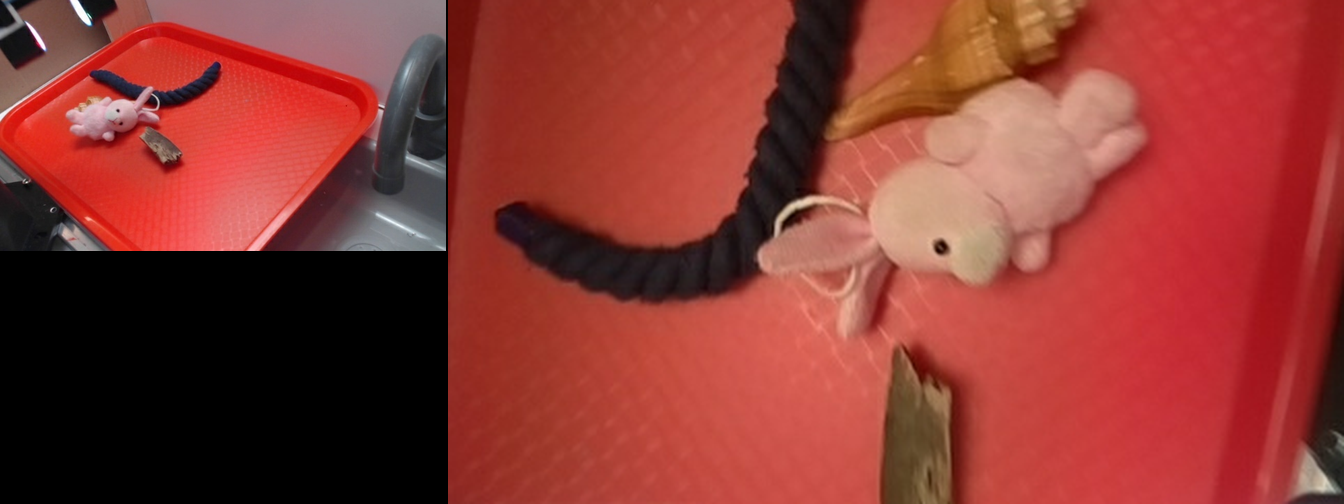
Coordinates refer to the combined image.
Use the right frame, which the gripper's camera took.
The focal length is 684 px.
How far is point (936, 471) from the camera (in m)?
0.204
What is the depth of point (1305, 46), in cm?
20.0
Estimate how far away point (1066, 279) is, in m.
0.211
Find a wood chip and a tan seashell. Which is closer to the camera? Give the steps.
Wood chip: at (917, 459), depth ≈ 20.5 cm
Tan seashell: at (969, 48), depth ≈ 18.2 cm
Comparison: 18.2 < 20.5
Closer to the camera: tan seashell
